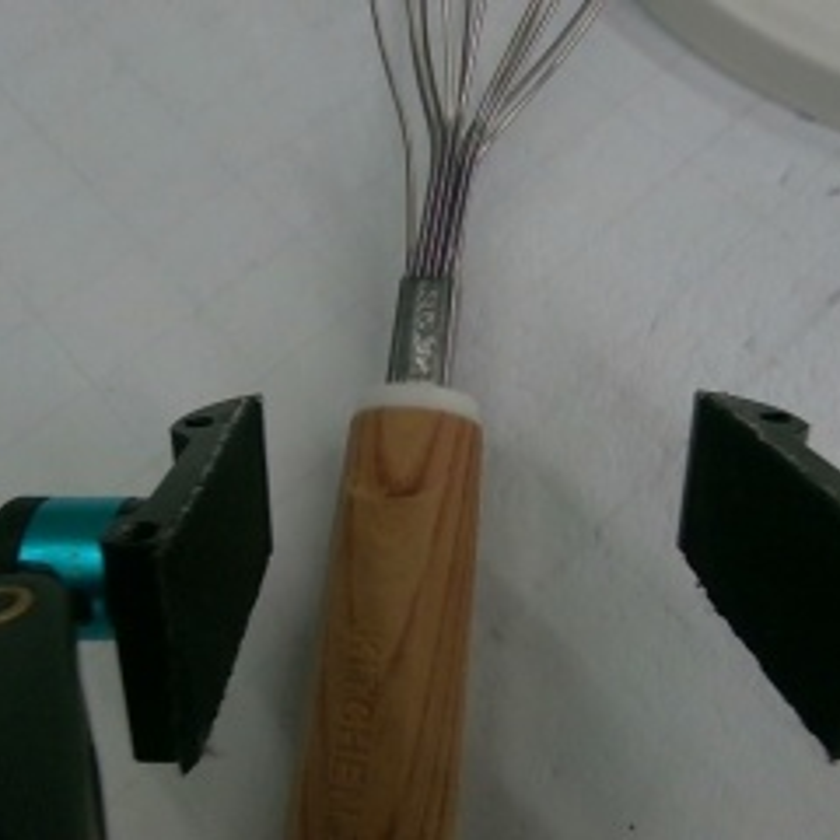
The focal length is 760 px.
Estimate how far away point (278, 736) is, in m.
0.117
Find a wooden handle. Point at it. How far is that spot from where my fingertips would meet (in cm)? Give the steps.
Where the fingertips would meet: pixel (458, 463), depth ~ 11.2 cm
Wooden handle: pixel (379, 761), depth ~ 9.6 cm
Ahead = object depth - fingertip depth = 9.6 - 11.2 = -1.6 cm
Right of the fingertips ~ -1.1 cm
Down from the fingertips ~ 3.7 cm
Straight-line distance = sqrt(ahead**2 + right**2 + down**2) = sqrt((-1.6)**2 + (-1.1)**2 + 3.7**2) = 4.2 cm
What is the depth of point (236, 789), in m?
0.114
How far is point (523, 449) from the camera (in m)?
0.133
